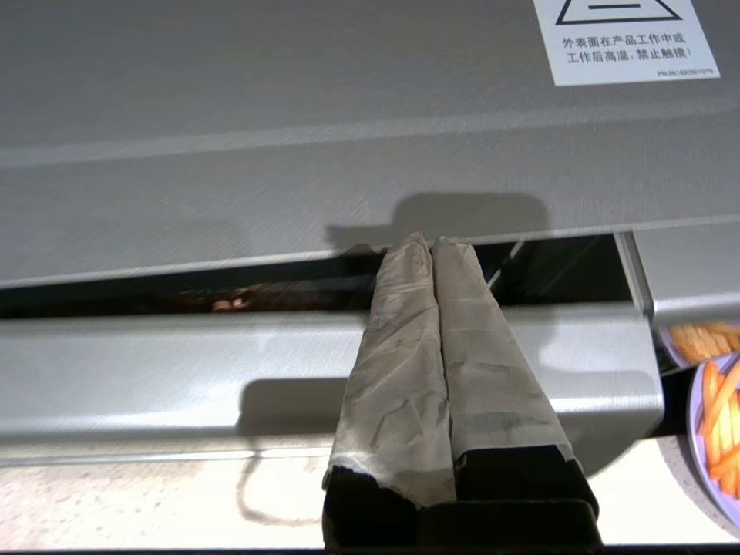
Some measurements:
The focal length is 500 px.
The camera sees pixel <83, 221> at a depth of 0.181 metres.
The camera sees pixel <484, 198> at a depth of 0.188 metres.
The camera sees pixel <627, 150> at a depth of 0.200 metres.
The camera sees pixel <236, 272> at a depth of 0.183 metres.
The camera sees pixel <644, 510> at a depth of 0.387 metres.
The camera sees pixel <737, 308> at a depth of 0.174 metres.
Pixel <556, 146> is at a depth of 0.199 metres.
